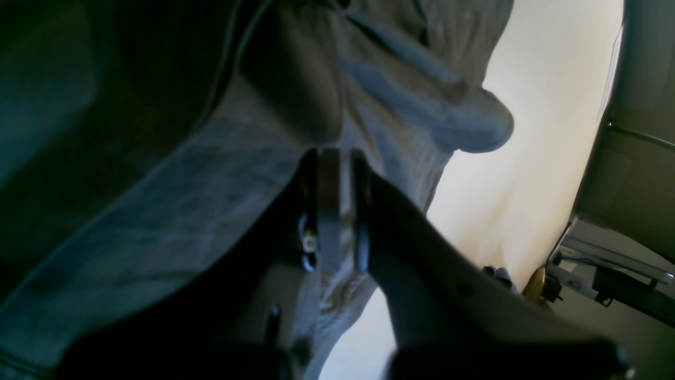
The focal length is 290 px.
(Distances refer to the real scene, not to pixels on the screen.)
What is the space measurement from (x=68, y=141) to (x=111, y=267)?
1.67 inches

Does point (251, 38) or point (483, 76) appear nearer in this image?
point (251, 38)

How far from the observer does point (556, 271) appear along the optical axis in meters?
1.251

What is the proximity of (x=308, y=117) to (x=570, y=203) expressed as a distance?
123.5cm

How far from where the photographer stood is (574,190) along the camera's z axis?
93.0cm

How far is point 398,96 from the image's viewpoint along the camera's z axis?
143 mm

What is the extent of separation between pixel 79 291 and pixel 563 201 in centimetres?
109.2

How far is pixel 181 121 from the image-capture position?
8.6cm

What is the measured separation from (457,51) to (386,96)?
65mm

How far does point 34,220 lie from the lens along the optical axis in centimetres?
7.4

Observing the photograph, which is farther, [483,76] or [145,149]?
[483,76]

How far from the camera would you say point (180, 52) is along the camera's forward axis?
7.8cm

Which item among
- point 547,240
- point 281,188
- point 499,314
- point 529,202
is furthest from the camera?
point 547,240

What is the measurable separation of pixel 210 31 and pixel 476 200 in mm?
314

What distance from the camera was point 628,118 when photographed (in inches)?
28.98

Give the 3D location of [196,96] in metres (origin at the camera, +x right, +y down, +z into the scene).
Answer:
(-0.042, -0.028, 0.085)

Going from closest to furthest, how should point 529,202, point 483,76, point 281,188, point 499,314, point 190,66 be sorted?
point 499,314, point 190,66, point 281,188, point 483,76, point 529,202

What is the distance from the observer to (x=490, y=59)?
0.667 feet

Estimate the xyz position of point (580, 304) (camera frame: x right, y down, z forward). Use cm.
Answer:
(103.5, 48.7, 122.4)

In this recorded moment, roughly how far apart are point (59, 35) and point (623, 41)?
882 millimetres

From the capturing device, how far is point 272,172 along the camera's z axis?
11.7 cm

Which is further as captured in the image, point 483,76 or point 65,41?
point 483,76

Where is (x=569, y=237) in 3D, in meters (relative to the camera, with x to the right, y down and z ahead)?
(1.000, 0.205, 1.243)
